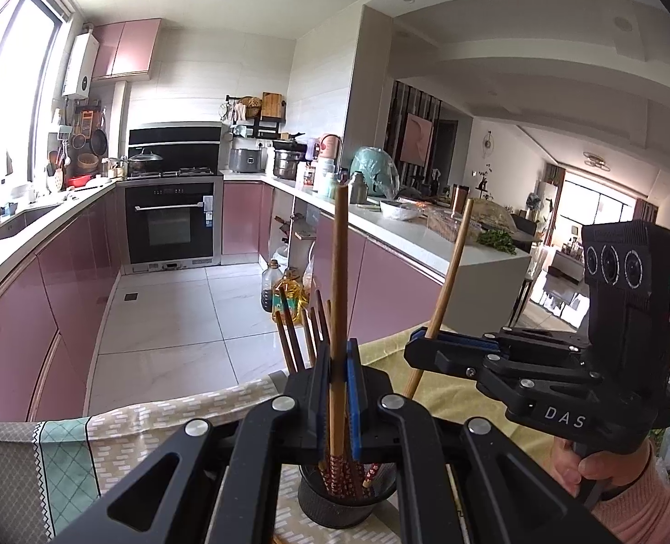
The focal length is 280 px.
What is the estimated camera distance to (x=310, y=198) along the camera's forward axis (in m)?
1.443

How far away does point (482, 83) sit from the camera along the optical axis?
2567 mm

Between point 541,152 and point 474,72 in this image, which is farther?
point 541,152

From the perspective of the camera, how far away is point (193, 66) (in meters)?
1.875

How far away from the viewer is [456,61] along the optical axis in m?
1.924

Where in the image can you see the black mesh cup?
(337, 505)

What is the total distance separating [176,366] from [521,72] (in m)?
3.395

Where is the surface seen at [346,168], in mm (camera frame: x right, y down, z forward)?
(77, -681, 1775)

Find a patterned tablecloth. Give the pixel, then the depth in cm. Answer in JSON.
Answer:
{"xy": [150, 428], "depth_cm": 24.3}

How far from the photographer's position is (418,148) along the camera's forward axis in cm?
355.6

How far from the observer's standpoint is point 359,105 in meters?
1.651

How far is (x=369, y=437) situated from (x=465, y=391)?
414mm

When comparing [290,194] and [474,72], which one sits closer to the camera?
[290,194]

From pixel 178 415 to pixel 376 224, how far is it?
2.933 feet

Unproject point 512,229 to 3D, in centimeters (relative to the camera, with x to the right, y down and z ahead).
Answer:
(143.8, -34.8, 194.6)

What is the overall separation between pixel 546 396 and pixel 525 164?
683.5 cm

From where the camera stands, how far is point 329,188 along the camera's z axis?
4.904ft

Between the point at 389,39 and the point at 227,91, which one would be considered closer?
the point at 389,39

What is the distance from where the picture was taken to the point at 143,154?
1814 mm
